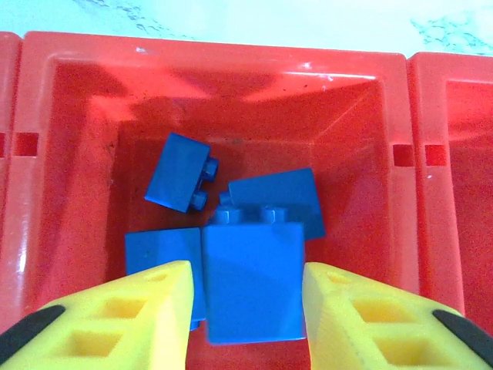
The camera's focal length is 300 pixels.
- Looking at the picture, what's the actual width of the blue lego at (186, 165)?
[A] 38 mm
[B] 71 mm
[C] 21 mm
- [C]
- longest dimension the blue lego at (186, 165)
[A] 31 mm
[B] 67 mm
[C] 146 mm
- [A]
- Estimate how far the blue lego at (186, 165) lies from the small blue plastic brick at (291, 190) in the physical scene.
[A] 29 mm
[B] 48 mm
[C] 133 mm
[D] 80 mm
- [B]
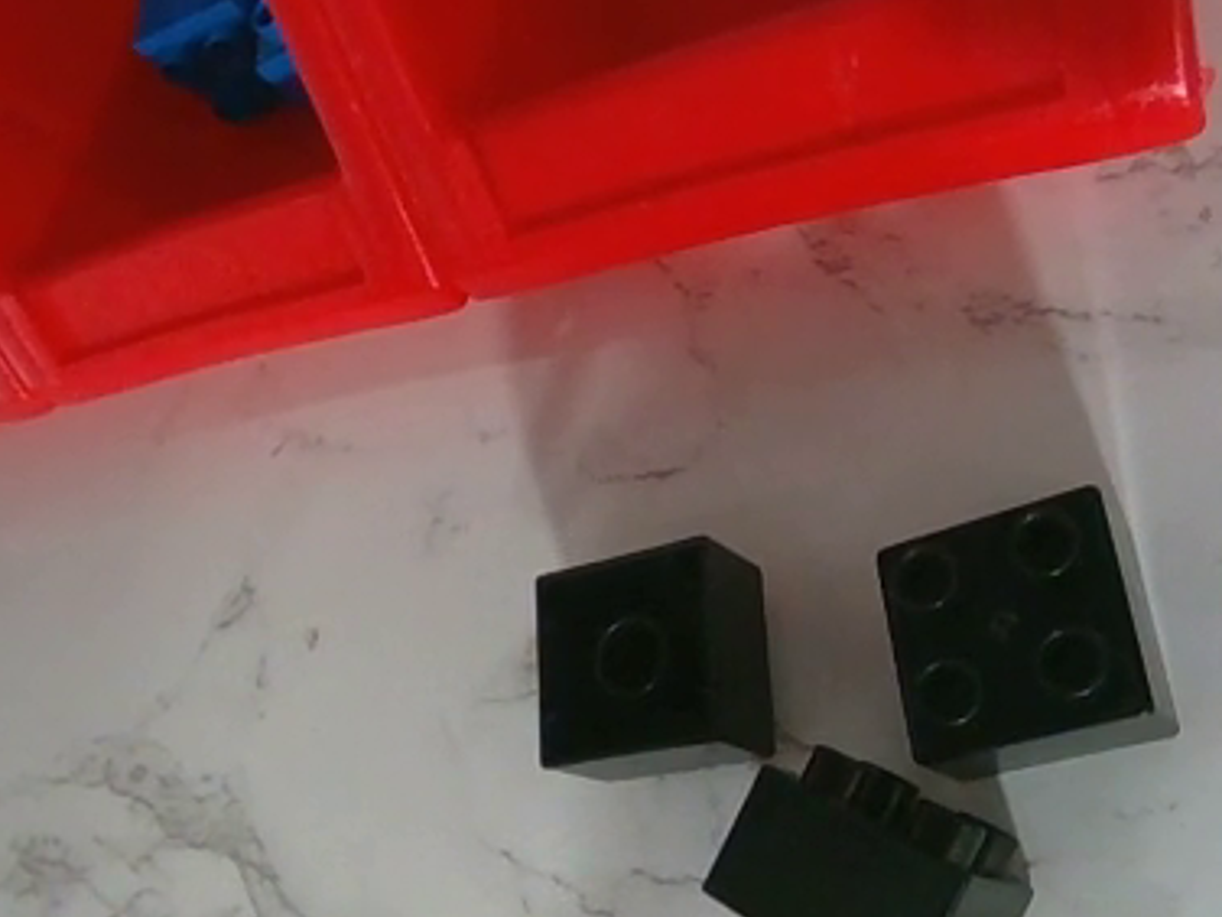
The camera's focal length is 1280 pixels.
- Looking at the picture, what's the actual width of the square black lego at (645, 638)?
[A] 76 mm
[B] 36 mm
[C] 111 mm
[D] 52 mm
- [B]
